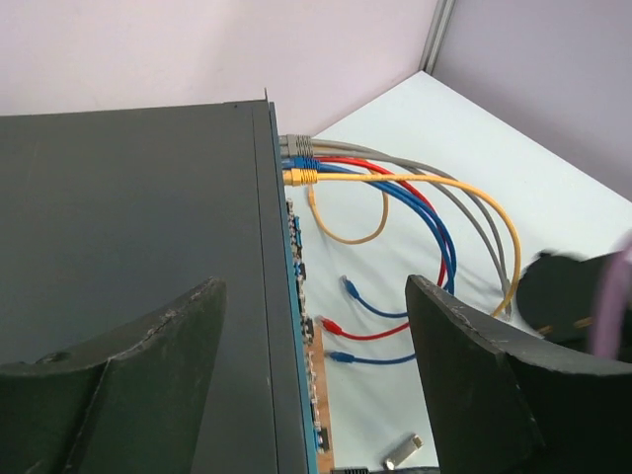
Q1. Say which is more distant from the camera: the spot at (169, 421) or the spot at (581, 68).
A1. the spot at (581, 68)

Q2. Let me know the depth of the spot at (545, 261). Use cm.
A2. about 26.4 centimetres

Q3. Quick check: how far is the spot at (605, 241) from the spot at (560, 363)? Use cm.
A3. about 75.6 centimetres

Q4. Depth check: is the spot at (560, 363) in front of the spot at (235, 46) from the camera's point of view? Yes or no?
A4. yes

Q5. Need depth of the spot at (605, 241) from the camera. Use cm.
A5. about 66.7 centimetres

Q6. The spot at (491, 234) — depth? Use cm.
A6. about 66.2 centimetres

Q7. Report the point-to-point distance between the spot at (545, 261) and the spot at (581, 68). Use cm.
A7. about 62.2 centimetres

